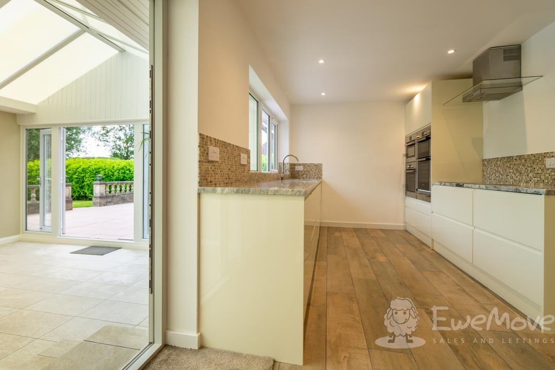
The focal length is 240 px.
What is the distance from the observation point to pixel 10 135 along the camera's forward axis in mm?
3604

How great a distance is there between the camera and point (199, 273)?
4.52 ft

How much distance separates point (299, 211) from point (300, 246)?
183 mm

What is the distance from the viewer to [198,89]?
1.37m

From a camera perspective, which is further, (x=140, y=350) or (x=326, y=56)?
(x=326, y=56)

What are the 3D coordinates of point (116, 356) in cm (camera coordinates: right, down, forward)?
(-90, 96, 133)

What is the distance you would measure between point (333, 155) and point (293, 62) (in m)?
2.31

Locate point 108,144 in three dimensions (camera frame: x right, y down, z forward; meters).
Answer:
(-2.59, -0.61, 3.65)

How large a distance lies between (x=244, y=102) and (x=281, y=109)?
77.5 inches

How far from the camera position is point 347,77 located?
11.9 ft

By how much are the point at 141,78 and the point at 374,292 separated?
12.6ft

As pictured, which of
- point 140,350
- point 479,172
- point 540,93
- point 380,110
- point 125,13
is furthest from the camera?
point 380,110

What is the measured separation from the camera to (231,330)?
1345 mm

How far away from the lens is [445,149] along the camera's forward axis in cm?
344

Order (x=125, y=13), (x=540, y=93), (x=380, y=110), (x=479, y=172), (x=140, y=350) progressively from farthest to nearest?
(x=380, y=110)
(x=479, y=172)
(x=540, y=93)
(x=125, y=13)
(x=140, y=350)

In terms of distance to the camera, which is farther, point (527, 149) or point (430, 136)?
point (430, 136)

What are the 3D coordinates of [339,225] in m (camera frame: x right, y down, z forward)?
(1.29, 0.83, 4.95)

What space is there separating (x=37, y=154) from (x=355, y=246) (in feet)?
17.1

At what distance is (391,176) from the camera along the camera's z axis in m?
4.72

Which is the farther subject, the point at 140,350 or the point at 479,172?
the point at 479,172

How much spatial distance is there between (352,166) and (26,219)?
225 inches

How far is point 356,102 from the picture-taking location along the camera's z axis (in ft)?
15.9

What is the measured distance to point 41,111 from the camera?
11.9ft
